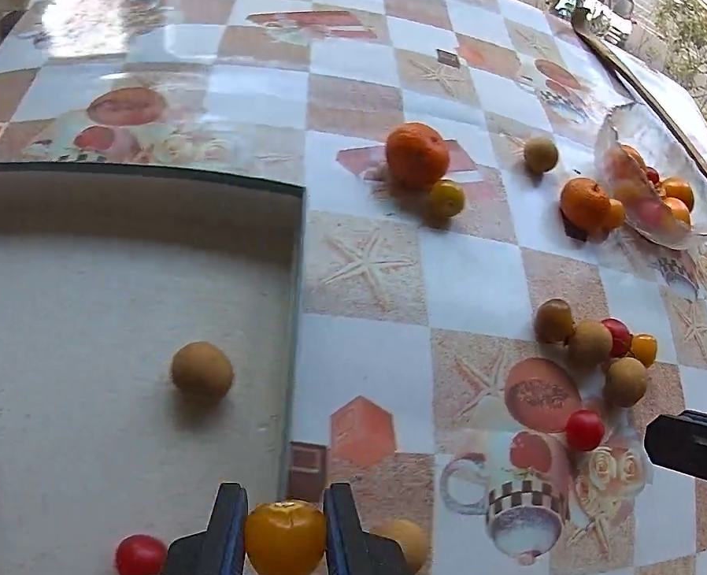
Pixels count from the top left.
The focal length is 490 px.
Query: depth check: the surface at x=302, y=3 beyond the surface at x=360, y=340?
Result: Yes.
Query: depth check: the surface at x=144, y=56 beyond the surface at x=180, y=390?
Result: Yes.
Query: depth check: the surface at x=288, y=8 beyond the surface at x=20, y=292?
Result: Yes.
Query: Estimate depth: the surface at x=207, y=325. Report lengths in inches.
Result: 8.4 inches.
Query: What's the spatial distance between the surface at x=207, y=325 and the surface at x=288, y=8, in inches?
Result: 12.3 inches.
